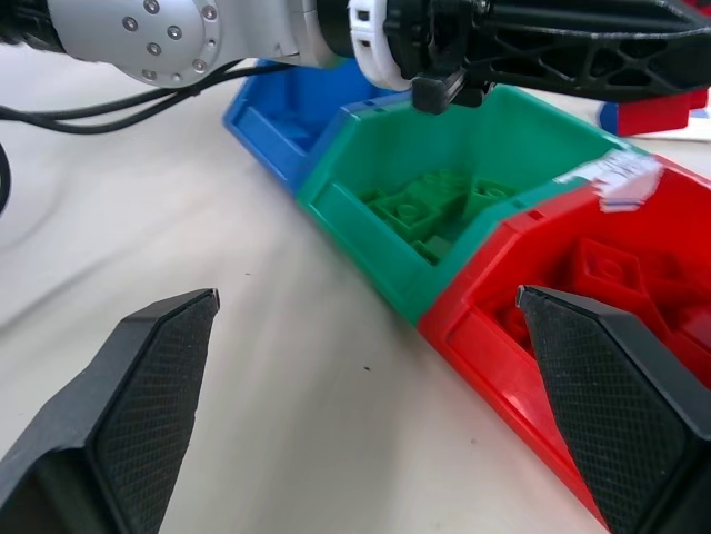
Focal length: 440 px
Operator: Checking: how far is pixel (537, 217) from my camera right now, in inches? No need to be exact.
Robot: 8 in.
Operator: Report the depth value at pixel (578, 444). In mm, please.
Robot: 78 mm.
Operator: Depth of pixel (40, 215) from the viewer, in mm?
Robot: 291 mm.
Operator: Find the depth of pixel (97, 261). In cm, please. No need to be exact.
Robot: 27 cm.
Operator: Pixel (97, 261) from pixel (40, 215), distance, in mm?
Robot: 67 mm.
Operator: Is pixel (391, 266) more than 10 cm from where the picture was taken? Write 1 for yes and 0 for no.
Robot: 1
